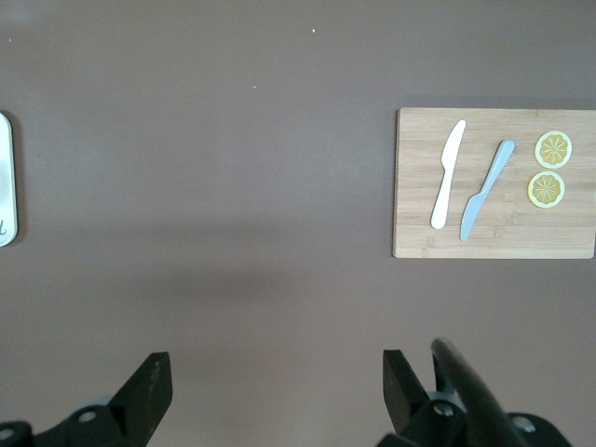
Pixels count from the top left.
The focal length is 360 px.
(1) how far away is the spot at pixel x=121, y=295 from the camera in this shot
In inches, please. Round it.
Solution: 24 inches.
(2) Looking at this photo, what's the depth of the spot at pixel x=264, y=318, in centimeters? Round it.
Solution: The spot at pixel x=264, y=318 sits about 60 centimeters away.
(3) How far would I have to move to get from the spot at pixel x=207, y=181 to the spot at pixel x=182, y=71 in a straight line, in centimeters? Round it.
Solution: Approximately 17 centimeters.
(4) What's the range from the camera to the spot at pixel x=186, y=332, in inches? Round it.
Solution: Close to 24 inches.
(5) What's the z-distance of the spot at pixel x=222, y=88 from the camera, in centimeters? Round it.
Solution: I'd estimate 56 centimeters.
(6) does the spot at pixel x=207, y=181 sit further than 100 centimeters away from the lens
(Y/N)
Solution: N.
